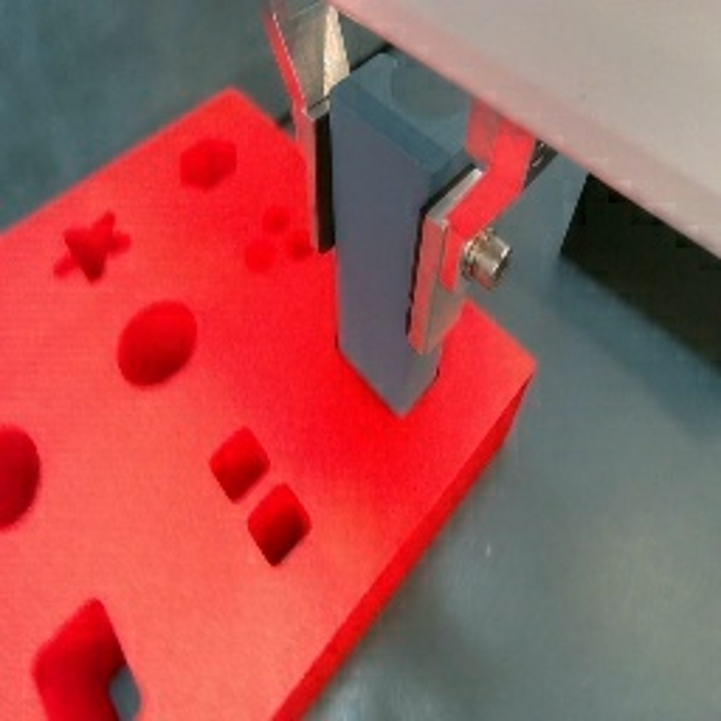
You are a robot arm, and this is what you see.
lens-to-point at [528, 359] distance (millimetres): 187
camera range to the point at [314, 268] (millimetres): 212
distance the point at [578, 176] to the point at [570, 491] (millimetres): 185
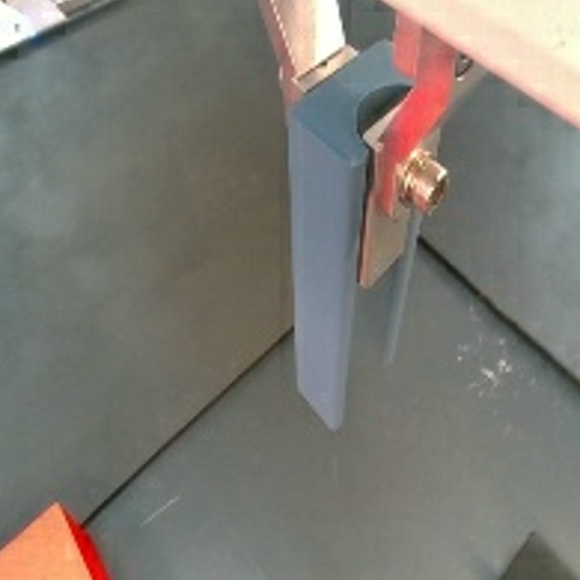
lens-to-point at [483, 290] distance (millimetres): 393
camera range to the point at [194, 403] (millimetres): 349
distance the point at [147, 450] to the point at [81, 450] (millimetres): 42
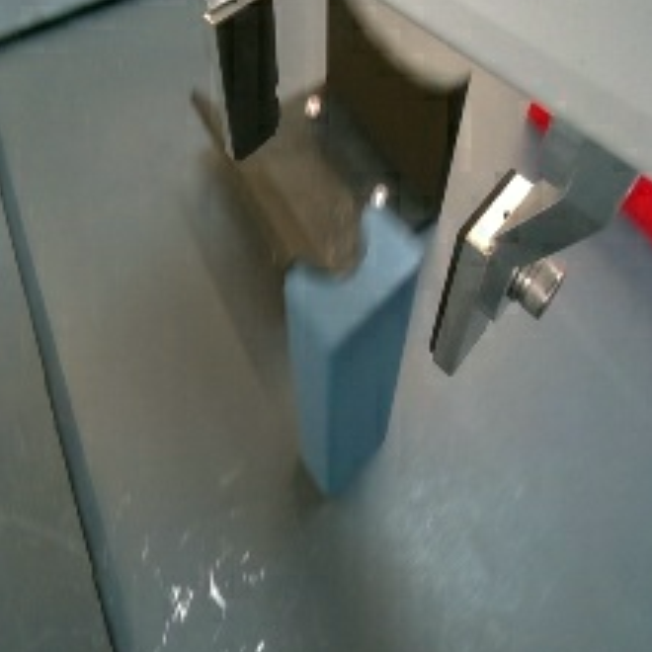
lens-to-point at [167, 22] distance (millimetres): 374
camera range to the point at [339, 534] (millimetres): 206
distance the point at [582, 517] to the point at [22, 250] (millimetres): 320
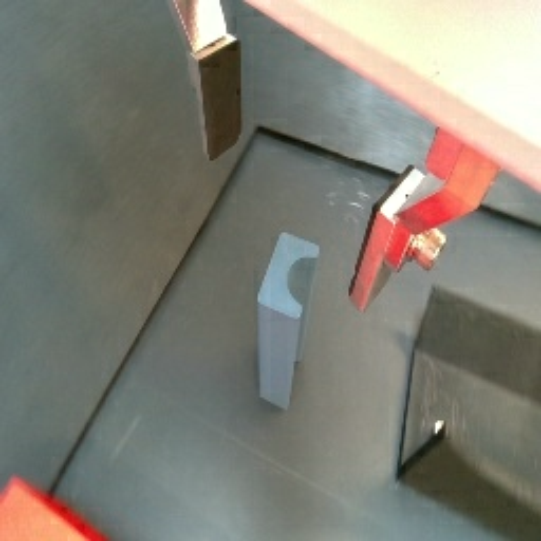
lens-to-point at [411, 417] distance (millimetres): 237
camera range to the point at [423, 523] (millimetres): 213
distance the point at [45, 248] to the point at [41, 457] (millimetres): 104
